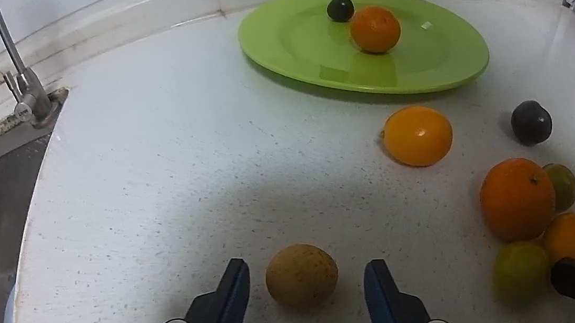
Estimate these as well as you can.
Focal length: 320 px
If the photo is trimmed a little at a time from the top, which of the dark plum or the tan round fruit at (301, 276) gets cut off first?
the dark plum
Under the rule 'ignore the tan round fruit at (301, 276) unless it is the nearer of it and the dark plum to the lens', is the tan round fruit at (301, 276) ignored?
no
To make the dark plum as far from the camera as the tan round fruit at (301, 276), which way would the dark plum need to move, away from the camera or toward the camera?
toward the camera
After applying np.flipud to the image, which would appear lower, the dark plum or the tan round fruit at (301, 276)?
the dark plum
